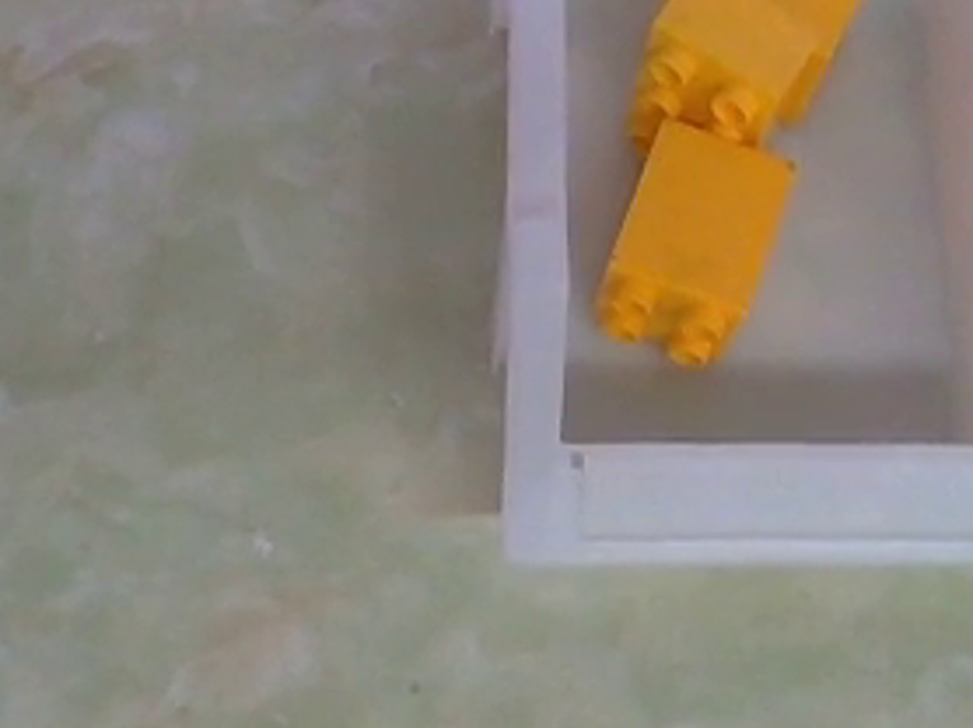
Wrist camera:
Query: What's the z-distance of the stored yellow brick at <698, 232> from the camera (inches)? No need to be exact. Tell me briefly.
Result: In this image, the depth of the stored yellow brick at <698, 232> is roughly 12 in.
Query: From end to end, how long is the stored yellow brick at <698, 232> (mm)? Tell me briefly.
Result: Along its longest axis, the stored yellow brick at <698, 232> measures 46 mm.
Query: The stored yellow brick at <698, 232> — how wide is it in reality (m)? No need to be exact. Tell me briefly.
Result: The width of the stored yellow brick at <698, 232> is 0.03 m.
